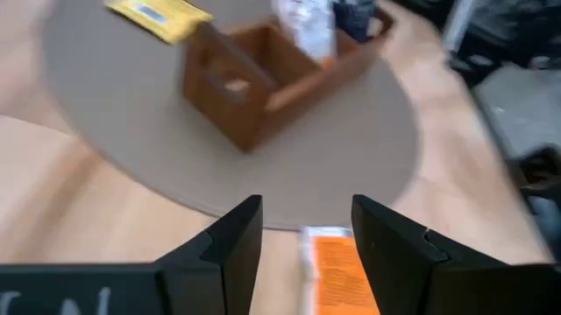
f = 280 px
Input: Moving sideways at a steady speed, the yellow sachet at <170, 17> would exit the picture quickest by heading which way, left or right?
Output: left
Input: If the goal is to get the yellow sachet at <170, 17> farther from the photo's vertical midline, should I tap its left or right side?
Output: right
